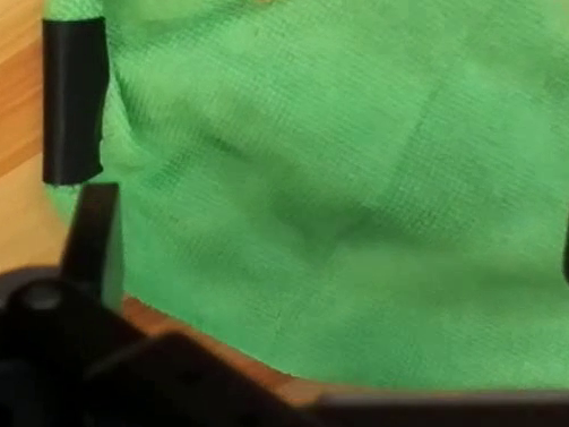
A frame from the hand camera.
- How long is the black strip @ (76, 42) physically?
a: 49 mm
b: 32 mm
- a
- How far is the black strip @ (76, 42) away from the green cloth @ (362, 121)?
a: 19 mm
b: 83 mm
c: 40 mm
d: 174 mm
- b
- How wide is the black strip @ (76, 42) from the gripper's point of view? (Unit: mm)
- 17 mm
